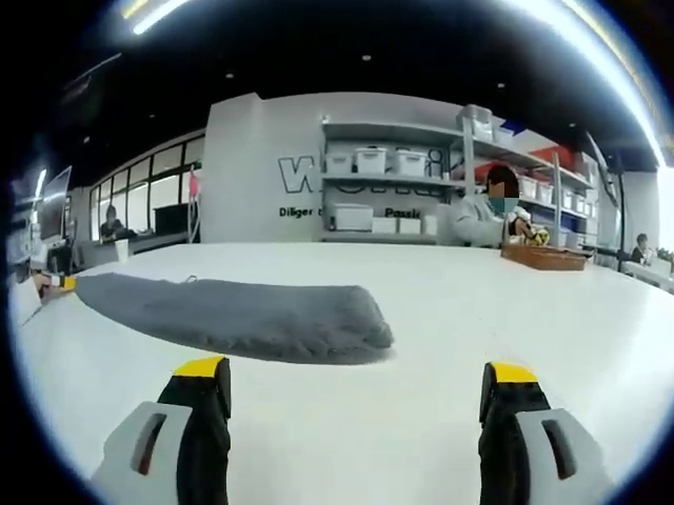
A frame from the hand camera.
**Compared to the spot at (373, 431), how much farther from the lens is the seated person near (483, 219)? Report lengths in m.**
0.99

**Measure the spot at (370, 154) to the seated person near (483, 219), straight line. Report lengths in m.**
1.21

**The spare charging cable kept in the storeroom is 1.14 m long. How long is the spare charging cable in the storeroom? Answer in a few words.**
1.14 m

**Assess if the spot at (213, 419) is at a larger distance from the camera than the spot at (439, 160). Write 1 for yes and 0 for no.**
0

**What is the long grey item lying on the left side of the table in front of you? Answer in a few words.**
A folded grey cloth

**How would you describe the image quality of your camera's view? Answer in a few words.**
Slightly blurry, with fisheye distortion

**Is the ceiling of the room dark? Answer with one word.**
Yes

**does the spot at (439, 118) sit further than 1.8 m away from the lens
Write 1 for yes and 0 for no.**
1

